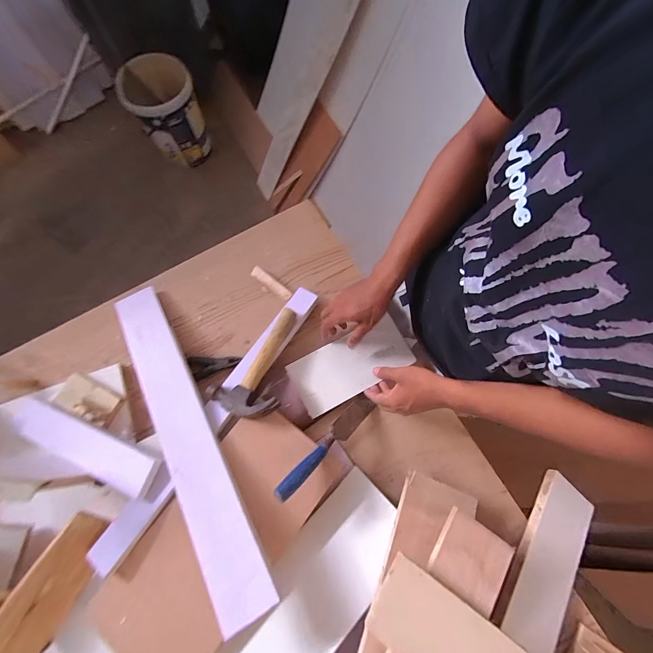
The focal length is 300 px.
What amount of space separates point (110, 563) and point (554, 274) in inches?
26.72

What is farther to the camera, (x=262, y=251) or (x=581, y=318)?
(x=262, y=251)

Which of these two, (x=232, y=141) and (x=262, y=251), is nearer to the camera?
(x=262, y=251)

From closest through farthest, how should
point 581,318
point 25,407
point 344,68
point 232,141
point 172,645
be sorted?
point 581,318
point 172,645
point 25,407
point 344,68
point 232,141

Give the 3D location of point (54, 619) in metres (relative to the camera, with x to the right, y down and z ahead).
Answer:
(-0.389, 0.418, 0.431)

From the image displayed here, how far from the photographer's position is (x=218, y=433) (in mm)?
536

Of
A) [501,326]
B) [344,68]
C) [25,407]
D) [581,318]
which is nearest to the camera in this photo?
[581,318]

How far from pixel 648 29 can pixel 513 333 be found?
0.881 feet

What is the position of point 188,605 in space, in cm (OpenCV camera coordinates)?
(-21.0, 42.6, 46.1)

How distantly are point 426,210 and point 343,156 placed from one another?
96.3 centimetres

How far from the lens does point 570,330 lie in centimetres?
27.5

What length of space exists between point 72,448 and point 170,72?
5.246 ft

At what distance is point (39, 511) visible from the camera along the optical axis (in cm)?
51.9

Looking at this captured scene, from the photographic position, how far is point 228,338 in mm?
632

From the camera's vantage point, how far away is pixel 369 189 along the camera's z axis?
135.4 centimetres

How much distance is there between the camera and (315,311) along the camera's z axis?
64.5 cm

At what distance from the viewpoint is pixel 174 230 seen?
1.47 meters

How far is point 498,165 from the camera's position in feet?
0.98

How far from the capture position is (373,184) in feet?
4.40

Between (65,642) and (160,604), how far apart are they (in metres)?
0.14

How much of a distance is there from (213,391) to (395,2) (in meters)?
1.21

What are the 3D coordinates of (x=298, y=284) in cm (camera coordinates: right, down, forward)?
(-6.1, -9.2, 65.4)

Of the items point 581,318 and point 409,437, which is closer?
point 581,318
